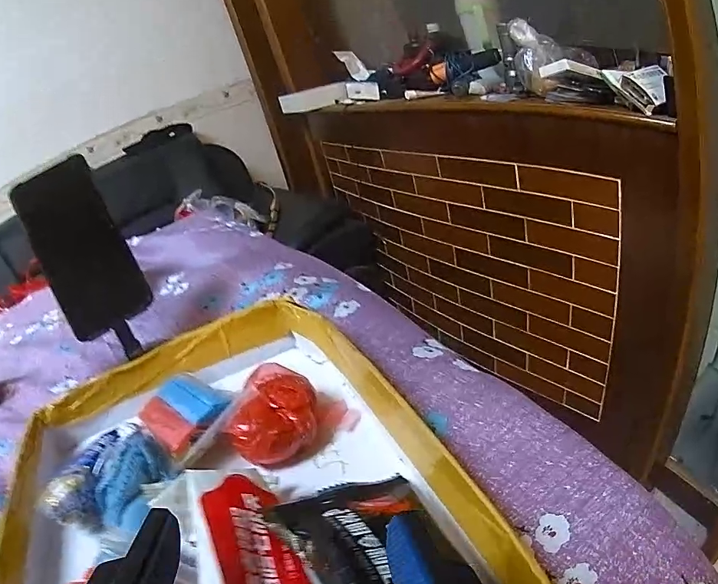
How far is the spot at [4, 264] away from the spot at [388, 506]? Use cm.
162.5 cm.
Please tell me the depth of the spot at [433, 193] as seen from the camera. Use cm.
104.2 cm.
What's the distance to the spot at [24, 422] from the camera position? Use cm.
35.0 cm.
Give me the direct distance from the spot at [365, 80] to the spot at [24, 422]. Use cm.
108.4 cm.
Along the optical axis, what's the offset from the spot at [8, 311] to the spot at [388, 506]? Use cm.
-48.4 cm.
